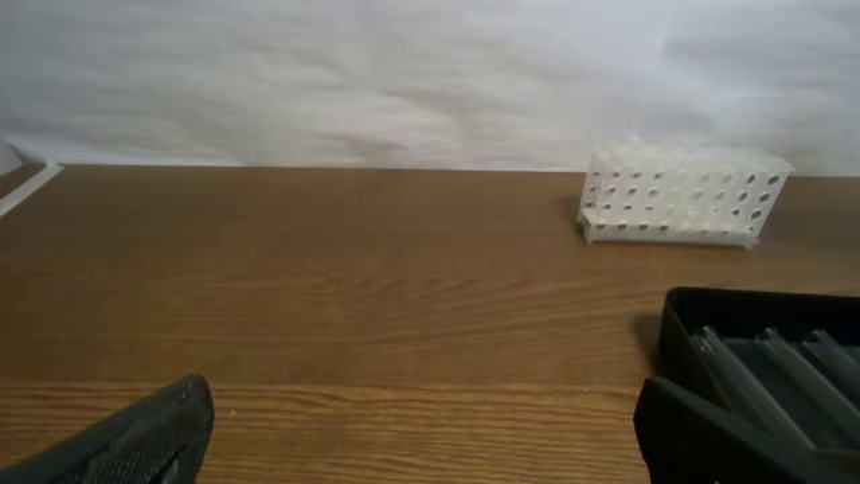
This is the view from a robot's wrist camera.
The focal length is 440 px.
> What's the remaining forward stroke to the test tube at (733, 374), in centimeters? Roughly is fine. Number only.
18
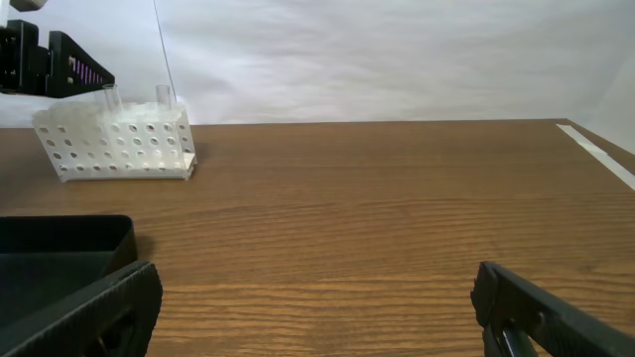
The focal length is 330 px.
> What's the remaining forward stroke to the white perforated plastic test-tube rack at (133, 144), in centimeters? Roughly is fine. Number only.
33
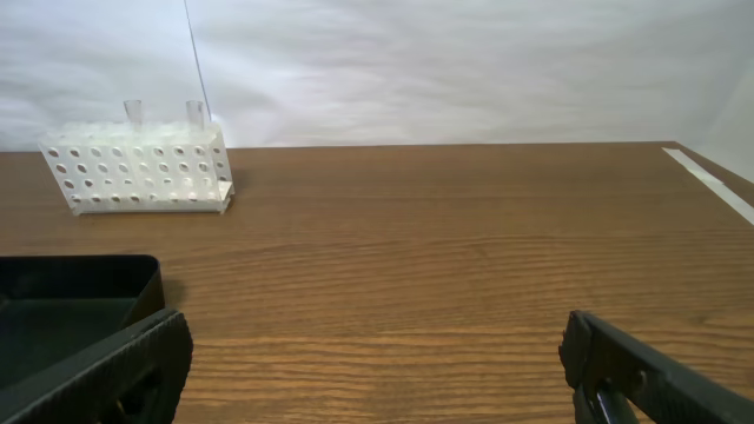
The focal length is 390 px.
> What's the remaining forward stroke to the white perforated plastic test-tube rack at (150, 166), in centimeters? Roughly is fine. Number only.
33
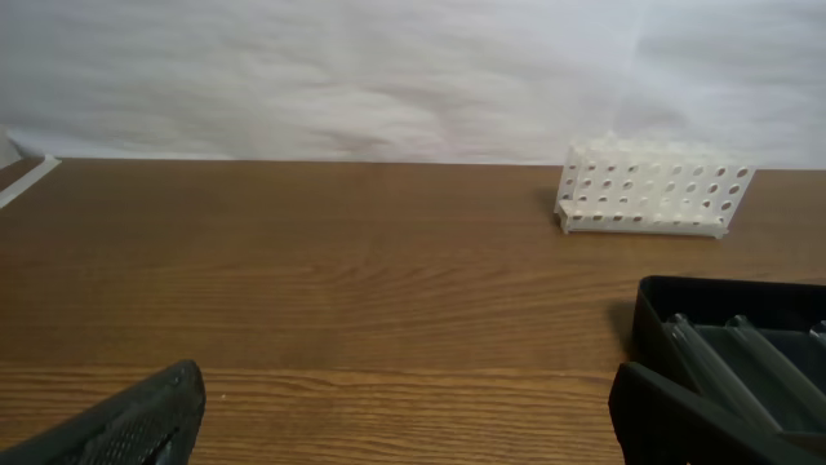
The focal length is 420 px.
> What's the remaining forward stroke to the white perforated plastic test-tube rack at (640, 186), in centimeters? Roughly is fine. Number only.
36
